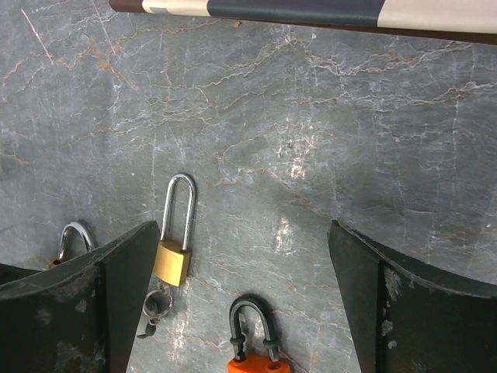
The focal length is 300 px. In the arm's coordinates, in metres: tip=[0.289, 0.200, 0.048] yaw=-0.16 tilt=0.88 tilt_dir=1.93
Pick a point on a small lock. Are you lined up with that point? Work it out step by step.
Small lock: at (73, 225)
Where the gripper would land if lowered vertically: (276, 214)
Error right in the picture ≈ -0.219 m
Error up in the picture ≈ -0.035 m
Picture right, in the arm's axes = (cos(yaw), sin(yaw)) = (cos(-0.16), sin(-0.16)) = (0.987, -0.159)
Picture up, in the arm's axes = (-sin(yaw), cos(yaw)) = (0.159, 0.987)
Move = error right × picture right + error up × picture up = -0.219 × (0.987, -0.159) + (-0.035) × (0.159, 0.987) = (-0.222, 0.000) m
New position = tip + move = (0.289, 0.200) + (-0.222, 0.000) = (0.067, 0.200) m
Distance to move = √((-0.222)² + 0.000²) = 0.222 m
Lined up (within 0.02 m)? 0.222 ≥ 0.02, so no
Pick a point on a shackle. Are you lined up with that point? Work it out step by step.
Shackle: at (182, 176)
Where the gripper would land if lowered vertically: (276, 214)
Error right in the picture ≈ -0.072 m
Error up in the picture ≈ 0.020 m
Picture right, in the arm's axes = (cos(yaw), sin(yaw)) = (cos(-0.16), sin(-0.16)) = (0.987, -0.159)
Picture up, in the arm's axes = (-sin(yaw), cos(yaw)) = (0.159, 0.987)
Move = error right × picture right + error up × picture up = -0.072 × (0.987, -0.159) + 0.020 × (0.159, 0.987) = (-0.068, 0.031) m
New position = tip + move = (0.289, 0.200) + (-0.068, 0.031) = (0.221, 0.231) m
Distance to move = √((-0.068)² + 0.031²) = 0.075 m
Lined up (within 0.02 m)? 0.075 ≥ 0.02, so no
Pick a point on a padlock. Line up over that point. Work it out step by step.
Padlock: at (172, 267)
Where the gripper would land if lowered vertically: (276, 214)
Error right in the picture ≈ -0.078 m
Error up in the picture ≈ -0.045 m
Picture right, in the arm's axes = (cos(yaw), sin(yaw)) = (cos(-0.16), sin(-0.16)) = (0.987, -0.159)
Picture up, in the arm's axes = (-sin(yaw), cos(yaw)) = (0.159, 0.987)
Move = error right × picture right + error up × picture up = -0.078 × (0.987, -0.159) + (-0.045) × (0.159, 0.987) = (-0.084, -0.032) m
New position = tip + move = (0.289, 0.200) + (-0.084, -0.032) = (0.205, 0.168) m
Distance to move = √((-0.084)² + (-0.032)²) = 0.090 m
Lined up before the move (within 0.02 m)? 0.090 ≥ 0.02, so no
